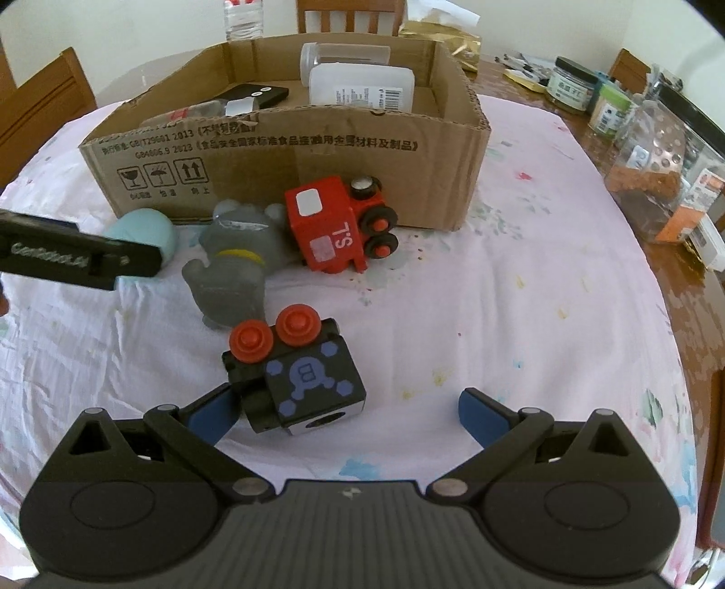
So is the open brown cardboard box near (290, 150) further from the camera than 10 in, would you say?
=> No.
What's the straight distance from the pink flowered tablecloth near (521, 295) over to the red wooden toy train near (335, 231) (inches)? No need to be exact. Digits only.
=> 5
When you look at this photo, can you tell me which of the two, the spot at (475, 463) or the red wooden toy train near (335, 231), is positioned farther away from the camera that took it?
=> red wooden toy train near (335, 231)
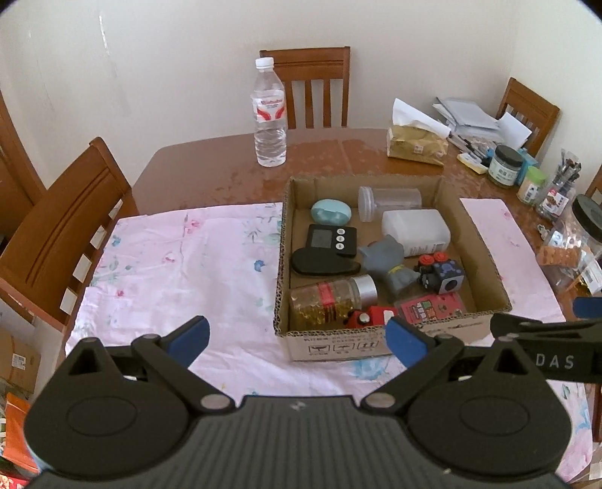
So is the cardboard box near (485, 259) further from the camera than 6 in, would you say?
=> Yes.
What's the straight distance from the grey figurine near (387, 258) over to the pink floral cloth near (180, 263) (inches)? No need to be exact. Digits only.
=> 11
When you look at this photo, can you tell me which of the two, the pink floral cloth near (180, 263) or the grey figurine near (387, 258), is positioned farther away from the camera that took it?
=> pink floral cloth
